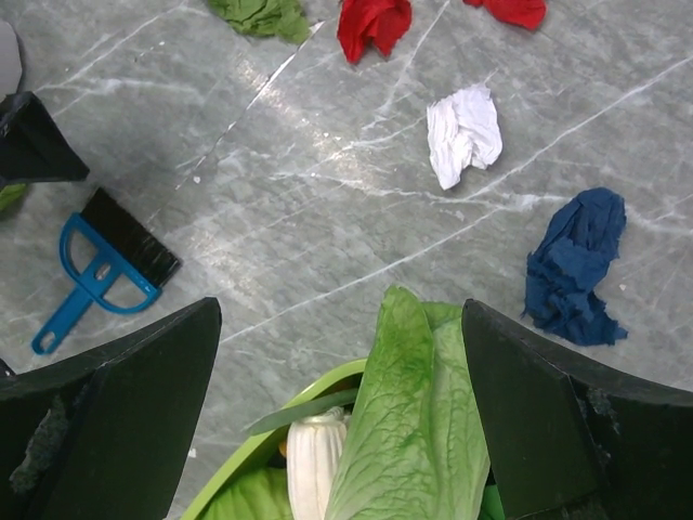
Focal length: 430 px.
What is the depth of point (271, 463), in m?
0.341
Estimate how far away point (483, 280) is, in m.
0.350
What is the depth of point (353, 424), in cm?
23.9
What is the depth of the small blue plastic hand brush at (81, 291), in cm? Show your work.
Physical span ≈ 15.5 cm
Endpoints: (32, 345), (142, 226)
Span in pixels = √((142 - 32)² + (345 - 226)²) = 162 px
Distance = focal length · physical span / span in pixels = 430 · 15.5 / 162 = 41.1 cm
